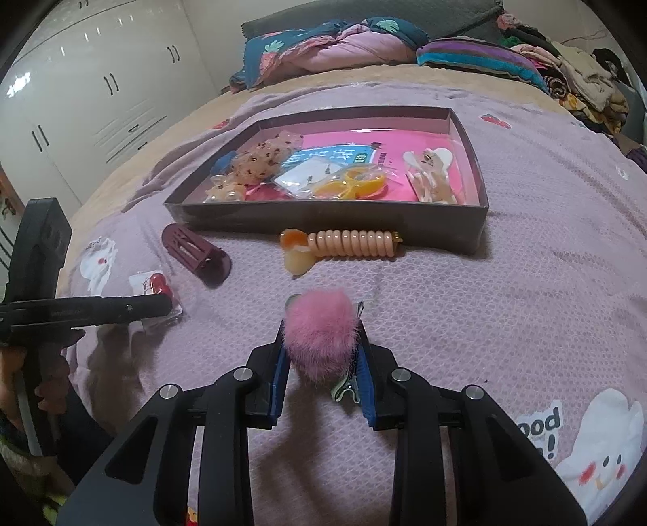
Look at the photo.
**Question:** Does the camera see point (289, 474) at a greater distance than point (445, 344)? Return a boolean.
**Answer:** False

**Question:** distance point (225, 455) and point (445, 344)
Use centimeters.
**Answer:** 11.6 centimetres.

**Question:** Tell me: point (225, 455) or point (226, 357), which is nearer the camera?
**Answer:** Point (225, 455).

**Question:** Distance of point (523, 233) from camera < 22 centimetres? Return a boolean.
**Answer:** True

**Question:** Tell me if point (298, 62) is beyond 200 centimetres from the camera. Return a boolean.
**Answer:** False

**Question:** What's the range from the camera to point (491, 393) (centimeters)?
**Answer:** 9.2 centimetres.

